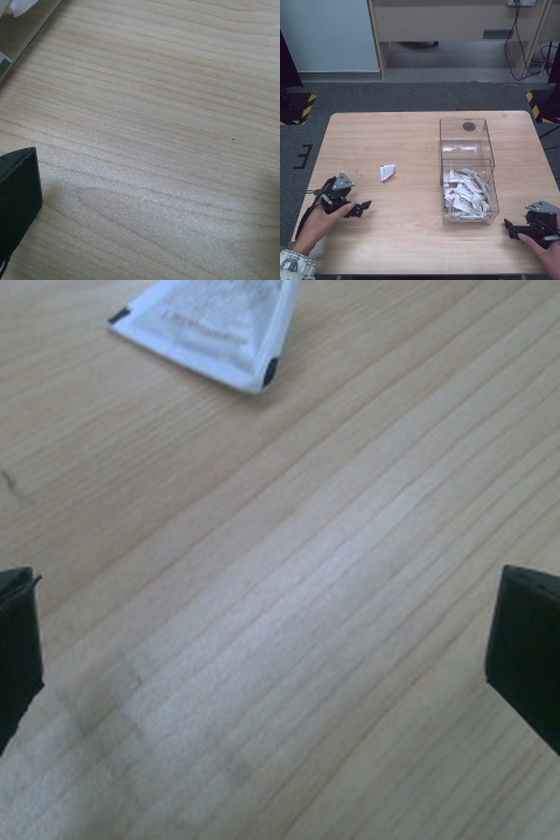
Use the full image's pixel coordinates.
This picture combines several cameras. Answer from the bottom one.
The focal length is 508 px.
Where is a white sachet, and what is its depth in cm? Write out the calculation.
Position in the image: (213, 325)
Edges: (125, 337), (285, 337)
Apparent size = 285 - 125 = 160 px
True size ~ 5.6 cm
Depth = focal length * true size / apparent size = 508 * 5.6 / 160 = 17.8 cm
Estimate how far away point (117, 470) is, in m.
0.153
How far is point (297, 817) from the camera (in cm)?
11.2
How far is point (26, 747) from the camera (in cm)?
11.9
